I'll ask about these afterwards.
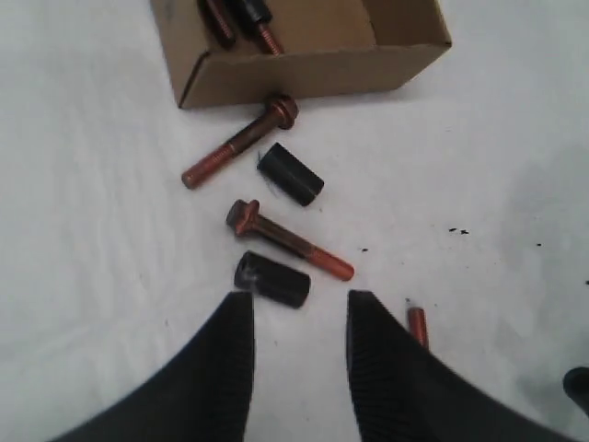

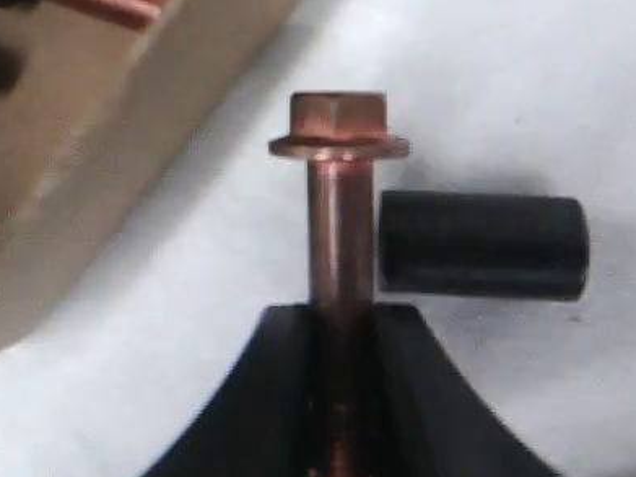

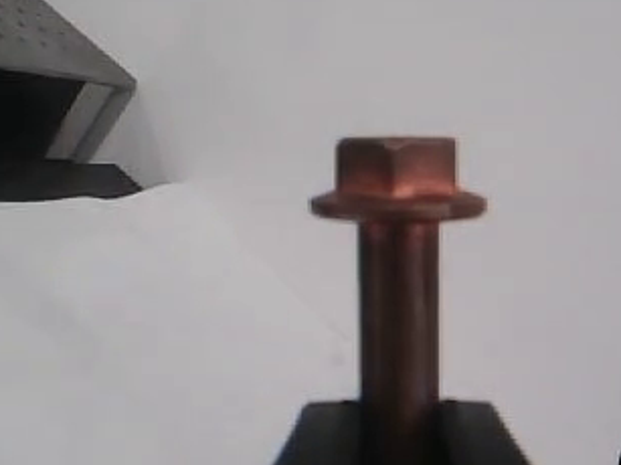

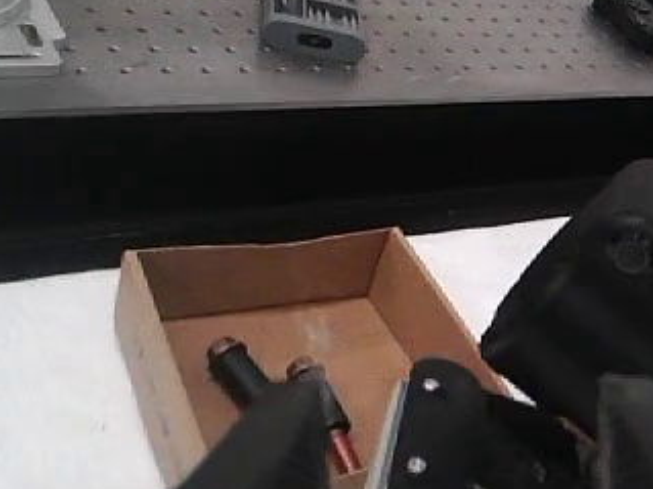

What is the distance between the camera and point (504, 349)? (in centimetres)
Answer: about 27.8 centimeters
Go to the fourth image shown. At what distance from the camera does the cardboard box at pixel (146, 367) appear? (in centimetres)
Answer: about 47.6 centimeters
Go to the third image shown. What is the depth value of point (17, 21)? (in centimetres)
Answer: about 77.3 centimeters
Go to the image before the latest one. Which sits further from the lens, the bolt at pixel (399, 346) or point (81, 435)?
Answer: point (81, 435)
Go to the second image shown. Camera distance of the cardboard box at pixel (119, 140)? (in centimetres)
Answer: about 11.8 centimeters
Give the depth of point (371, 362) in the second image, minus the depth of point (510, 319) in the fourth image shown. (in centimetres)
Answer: -17.1 centimeters
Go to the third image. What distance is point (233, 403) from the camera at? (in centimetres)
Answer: about 60.1 centimeters
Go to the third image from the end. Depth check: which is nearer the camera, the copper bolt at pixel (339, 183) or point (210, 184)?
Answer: the copper bolt at pixel (339, 183)
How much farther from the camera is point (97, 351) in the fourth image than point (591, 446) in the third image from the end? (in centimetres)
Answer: 36.2 centimeters
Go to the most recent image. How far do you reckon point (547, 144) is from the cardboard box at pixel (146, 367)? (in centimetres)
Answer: about 38.8 centimeters
